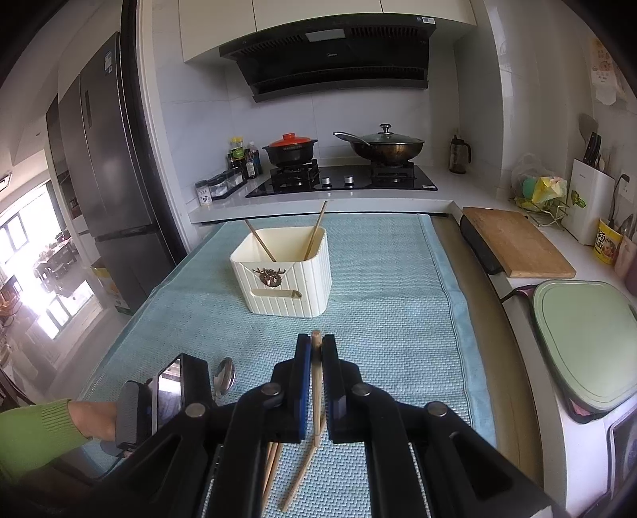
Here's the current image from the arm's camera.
Query: Tell me which of point <493, 420> and point <244, 187> sits nearer to the lens.
Result: point <493, 420>
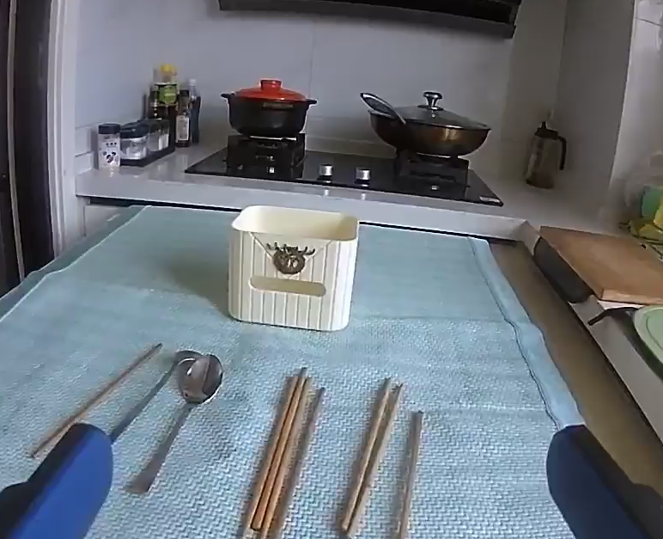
Query: Tell me which of point <629, 390> and point <607, 114> sits nearer to the lens.
Result: point <629, 390>
